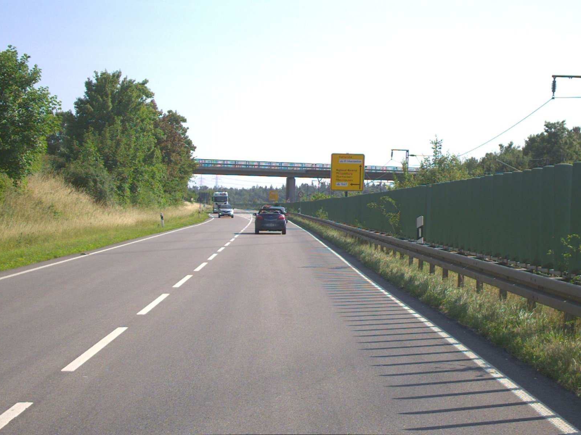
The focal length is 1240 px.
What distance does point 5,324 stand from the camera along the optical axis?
16.2 metres

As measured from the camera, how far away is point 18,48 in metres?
54.9

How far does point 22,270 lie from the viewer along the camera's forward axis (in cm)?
2957

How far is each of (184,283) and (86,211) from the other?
133 ft

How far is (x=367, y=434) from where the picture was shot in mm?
8383

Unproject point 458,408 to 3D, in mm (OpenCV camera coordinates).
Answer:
(1295, 1463, 9595)

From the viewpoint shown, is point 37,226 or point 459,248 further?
point 37,226

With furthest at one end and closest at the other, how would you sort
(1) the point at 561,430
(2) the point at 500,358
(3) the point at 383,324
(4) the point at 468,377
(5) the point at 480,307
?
(5) the point at 480,307
(3) the point at 383,324
(2) the point at 500,358
(4) the point at 468,377
(1) the point at 561,430

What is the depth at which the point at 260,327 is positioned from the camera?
15945 millimetres

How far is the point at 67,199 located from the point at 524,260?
4805 cm

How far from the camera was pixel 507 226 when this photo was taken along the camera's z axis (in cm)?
1783

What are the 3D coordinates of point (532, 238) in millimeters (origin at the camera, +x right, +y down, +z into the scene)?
(3081, 267, 15835)

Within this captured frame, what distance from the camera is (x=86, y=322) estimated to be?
54.1 ft

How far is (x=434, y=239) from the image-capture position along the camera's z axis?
83.6ft

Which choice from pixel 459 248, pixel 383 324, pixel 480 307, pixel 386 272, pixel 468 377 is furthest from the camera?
pixel 386 272

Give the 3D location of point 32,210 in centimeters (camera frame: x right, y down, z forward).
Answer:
(-1072, -30, 5177)

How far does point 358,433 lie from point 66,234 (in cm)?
3940

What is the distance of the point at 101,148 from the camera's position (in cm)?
7980

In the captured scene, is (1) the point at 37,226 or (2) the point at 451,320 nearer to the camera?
(2) the point at 451,320

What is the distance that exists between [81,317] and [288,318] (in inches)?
114

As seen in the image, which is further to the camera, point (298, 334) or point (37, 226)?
point (37, 226)

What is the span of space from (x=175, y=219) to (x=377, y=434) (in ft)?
227

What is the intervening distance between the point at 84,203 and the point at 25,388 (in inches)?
2277
